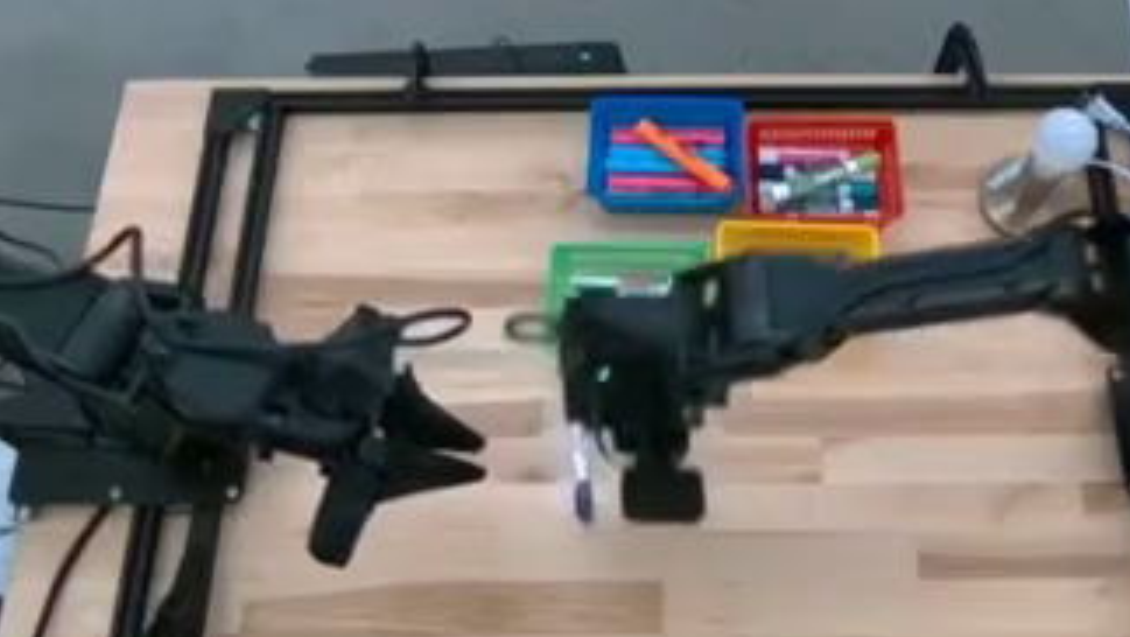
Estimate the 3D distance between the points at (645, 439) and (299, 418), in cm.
25.3
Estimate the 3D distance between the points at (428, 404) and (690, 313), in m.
0.20
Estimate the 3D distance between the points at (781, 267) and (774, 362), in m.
0.06
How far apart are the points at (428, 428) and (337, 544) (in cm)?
11.6
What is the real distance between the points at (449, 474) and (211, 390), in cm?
17.8
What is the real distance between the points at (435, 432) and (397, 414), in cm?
2.9
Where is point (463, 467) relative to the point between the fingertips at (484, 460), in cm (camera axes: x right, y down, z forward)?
-1.0, 0.1, -2.2
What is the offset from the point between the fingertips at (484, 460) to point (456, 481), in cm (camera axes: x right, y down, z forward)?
-1.6, 1.1, -1.8
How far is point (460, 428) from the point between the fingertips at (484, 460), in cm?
2.8
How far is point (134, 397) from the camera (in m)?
0.66
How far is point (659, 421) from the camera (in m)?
0.82
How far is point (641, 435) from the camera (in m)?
0.83
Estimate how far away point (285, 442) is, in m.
0.71
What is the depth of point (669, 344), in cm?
73.2
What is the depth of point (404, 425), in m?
0.77
